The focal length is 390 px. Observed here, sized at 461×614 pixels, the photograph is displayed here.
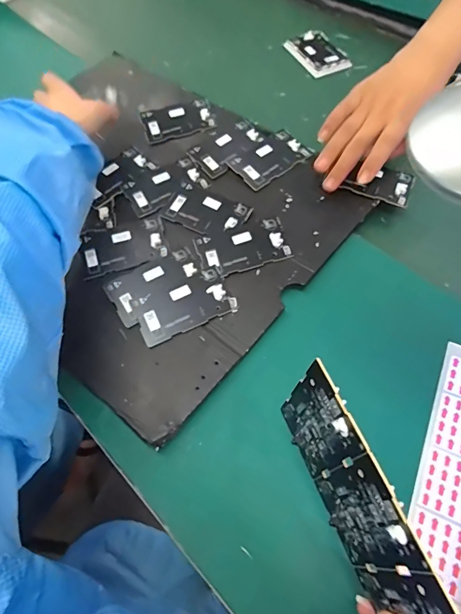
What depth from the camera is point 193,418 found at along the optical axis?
0.360 m

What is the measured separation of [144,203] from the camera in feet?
1.559

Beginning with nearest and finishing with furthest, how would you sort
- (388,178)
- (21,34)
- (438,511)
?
(438,511)
(388,178)
(21,34)

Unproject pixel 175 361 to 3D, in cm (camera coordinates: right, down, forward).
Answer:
(-5.2, 5.2, 37.4)

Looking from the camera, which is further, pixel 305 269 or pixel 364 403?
pixel 305 269

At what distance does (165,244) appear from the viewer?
1.447 feet

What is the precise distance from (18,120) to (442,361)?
0.440m

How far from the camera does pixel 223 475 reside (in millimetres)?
336

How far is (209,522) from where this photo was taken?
320mm

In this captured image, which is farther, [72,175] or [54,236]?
[72,175]

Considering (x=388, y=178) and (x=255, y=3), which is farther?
(x=255, y=3)

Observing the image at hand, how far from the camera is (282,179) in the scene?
19.07 inches

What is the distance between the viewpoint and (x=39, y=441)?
0.242m

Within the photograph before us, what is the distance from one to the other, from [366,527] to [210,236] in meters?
0.317

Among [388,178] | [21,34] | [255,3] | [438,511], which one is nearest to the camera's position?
[438,511]

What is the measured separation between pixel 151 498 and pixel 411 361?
0.879 ft

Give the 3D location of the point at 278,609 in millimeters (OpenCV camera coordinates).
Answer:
(36, 223, 287)

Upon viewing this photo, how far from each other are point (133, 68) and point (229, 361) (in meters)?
0.526

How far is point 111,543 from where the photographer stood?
1.499ft

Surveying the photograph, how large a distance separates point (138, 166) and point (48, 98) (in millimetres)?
120

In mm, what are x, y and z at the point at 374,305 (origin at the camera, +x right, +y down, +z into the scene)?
(148, -1, 401)

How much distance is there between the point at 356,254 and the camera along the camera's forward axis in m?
0.426

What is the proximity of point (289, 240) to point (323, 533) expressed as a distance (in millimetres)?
281
